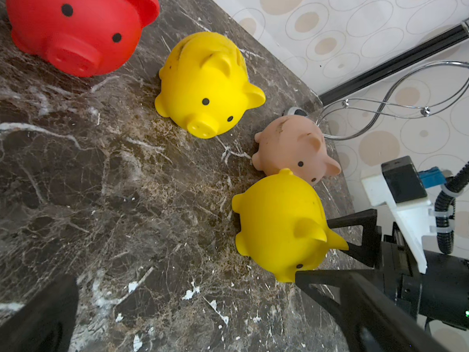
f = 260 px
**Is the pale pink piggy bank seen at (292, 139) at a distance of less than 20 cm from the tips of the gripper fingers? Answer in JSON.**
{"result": false}

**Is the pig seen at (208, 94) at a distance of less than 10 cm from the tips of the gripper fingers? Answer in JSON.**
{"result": false}

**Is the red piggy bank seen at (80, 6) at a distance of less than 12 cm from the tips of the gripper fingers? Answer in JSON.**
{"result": false}

